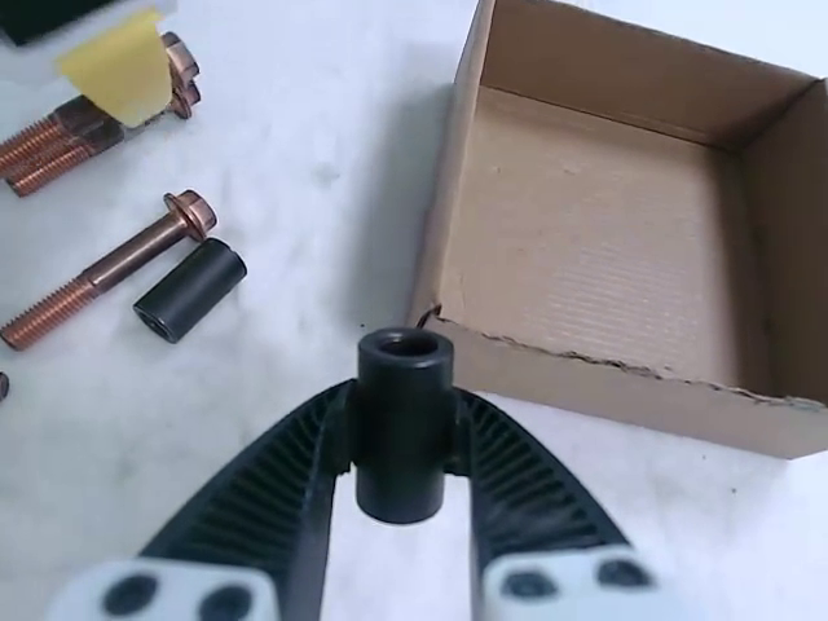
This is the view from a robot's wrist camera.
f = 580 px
Euclidean the cardboard box at (621, 390)–the black sleeve at (404, 441) ... 9 centimetres.
the black sleeve max extent ... 4 centimetres.
depth reading for the black sleeve ... 12 centimetres.
the black sleeve width estimate ... 2 centimetres.
the cardboard box range from camera ... 19 centimetres.
